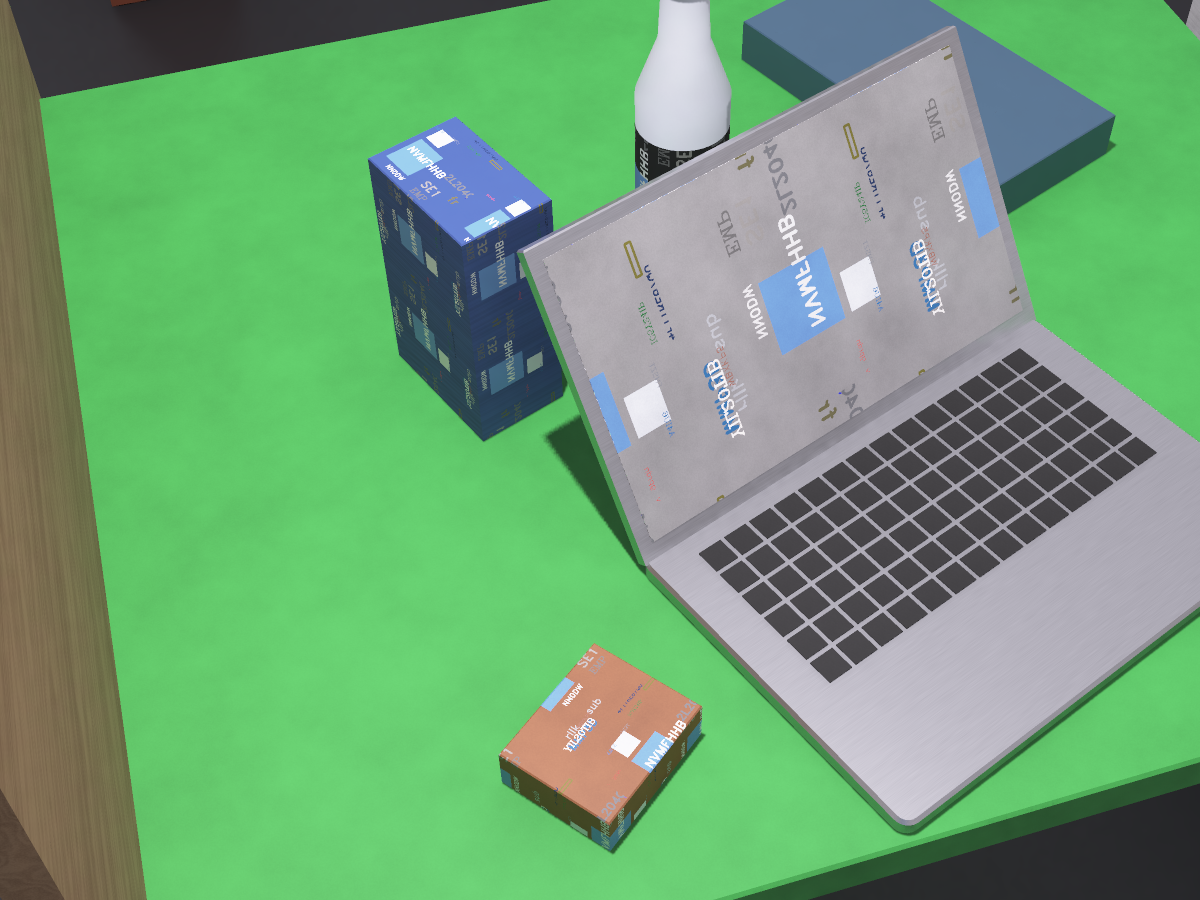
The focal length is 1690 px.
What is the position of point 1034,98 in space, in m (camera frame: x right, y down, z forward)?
(0.308, -0.249, 1.197)

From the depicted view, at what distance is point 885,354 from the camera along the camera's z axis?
3.375 feet

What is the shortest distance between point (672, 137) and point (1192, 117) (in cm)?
44.0

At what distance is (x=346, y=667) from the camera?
0.938 metres

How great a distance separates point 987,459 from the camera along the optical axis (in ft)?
3.311

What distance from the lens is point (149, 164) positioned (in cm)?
122.6

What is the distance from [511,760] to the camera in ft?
2.835

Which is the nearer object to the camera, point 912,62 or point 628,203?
point 628,203

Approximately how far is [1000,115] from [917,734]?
0.499 metres

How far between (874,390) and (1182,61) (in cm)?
45.2

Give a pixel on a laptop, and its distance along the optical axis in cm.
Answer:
(871, 435), 102.5 cm

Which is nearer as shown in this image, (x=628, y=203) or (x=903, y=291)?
(x=628, y=203)

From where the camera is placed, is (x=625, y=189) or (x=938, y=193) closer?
(x=938, y=193)

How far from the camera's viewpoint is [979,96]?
47.23 inches

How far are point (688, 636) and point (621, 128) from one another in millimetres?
452

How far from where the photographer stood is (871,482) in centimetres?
100.0

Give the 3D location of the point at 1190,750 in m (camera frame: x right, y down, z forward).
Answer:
(0.312, 0.159, 0.892)

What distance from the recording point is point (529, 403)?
1049 mm
